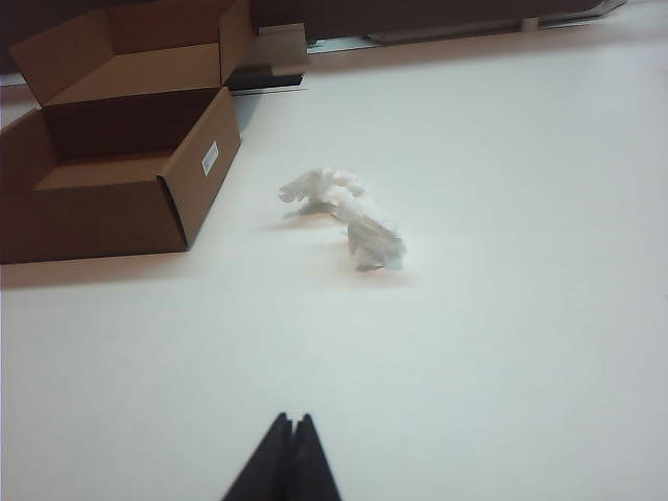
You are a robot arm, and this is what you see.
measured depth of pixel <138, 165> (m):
0.484
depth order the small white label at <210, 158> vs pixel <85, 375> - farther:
small white label at <210, 158>
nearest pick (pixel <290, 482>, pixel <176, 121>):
pixel <290, 482>
